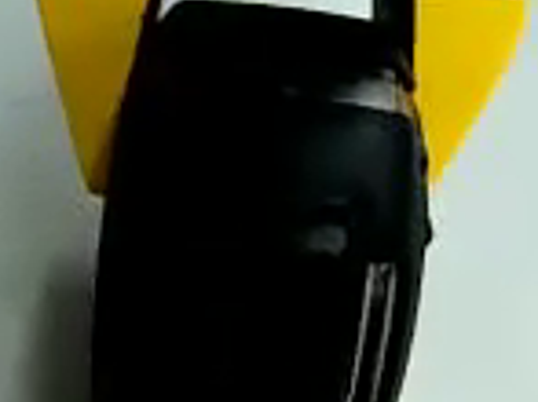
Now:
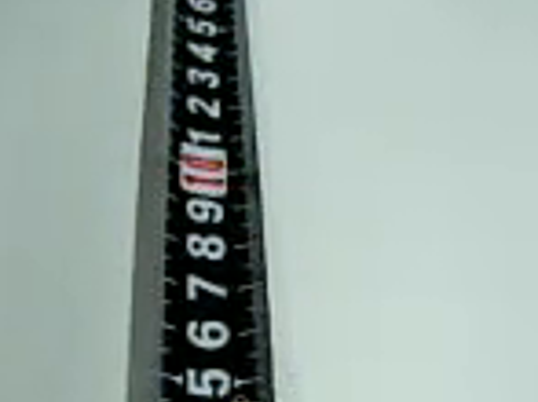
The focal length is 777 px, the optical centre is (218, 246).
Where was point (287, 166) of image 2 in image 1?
out of view
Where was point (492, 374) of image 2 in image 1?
out of view
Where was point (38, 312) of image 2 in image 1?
out of view
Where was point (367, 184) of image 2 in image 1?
out of view
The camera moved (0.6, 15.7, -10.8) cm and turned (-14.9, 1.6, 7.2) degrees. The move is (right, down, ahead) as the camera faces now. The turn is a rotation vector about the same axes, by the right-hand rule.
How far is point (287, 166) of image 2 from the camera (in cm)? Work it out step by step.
Same point in image 1: out of view, so can't triangulate
Depth by eye ≈ 18.6 cm
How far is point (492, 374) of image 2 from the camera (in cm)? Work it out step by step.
Same point in image 1: out of view, so can't triangulate
Depth by eye ≈ 15.7 cm
